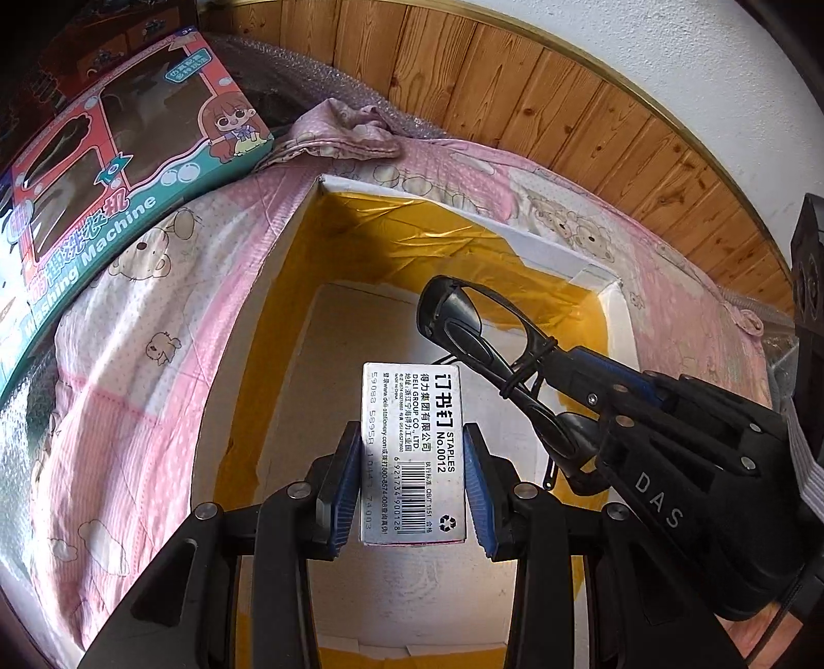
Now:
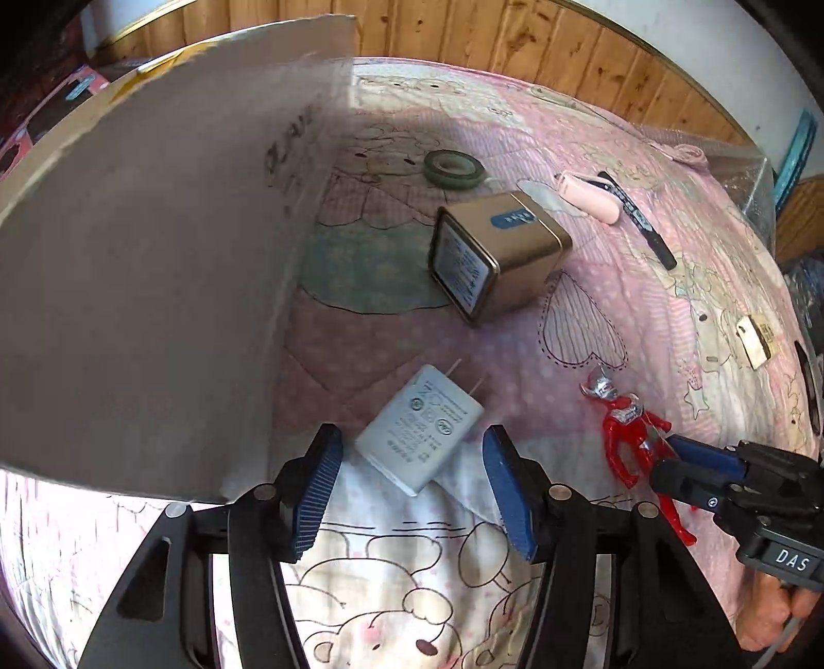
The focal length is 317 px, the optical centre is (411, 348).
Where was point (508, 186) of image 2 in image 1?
hidden
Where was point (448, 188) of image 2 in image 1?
hidden
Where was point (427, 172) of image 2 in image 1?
hidden
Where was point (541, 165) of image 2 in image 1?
hidden
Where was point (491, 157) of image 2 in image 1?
hidden
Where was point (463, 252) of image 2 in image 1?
hidden
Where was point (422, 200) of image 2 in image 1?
hidden
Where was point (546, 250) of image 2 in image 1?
hidden
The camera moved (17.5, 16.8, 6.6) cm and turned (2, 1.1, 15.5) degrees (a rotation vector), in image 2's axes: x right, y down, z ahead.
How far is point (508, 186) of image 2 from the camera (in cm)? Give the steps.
In image 1: hidden, so can't triangulate
Depth by eye ≈ 22.1 cm
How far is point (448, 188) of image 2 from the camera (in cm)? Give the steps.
In image 1: hidden, so can't triangulate
Depth by eye ≈ 20.8 cm
